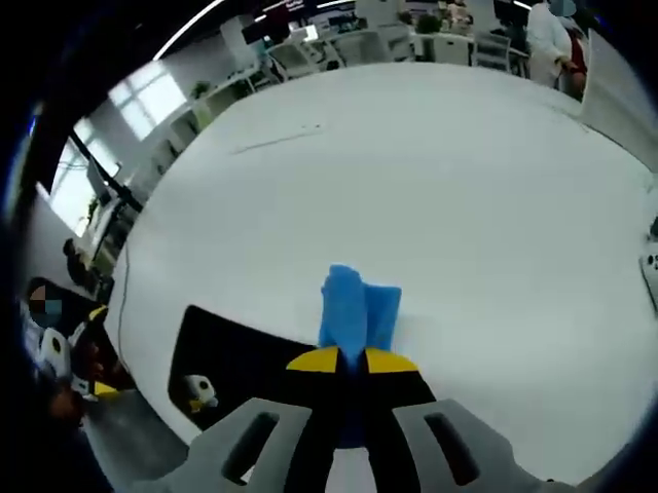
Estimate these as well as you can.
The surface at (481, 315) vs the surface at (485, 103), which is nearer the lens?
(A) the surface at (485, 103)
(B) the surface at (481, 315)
(B)
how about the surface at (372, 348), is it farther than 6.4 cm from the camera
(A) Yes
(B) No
(A)
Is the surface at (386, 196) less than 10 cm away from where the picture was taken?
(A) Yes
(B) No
(B)
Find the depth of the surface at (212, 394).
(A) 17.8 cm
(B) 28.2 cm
(A)
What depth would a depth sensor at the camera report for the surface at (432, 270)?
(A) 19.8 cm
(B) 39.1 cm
(A)
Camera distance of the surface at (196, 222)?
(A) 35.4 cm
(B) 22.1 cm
(A)
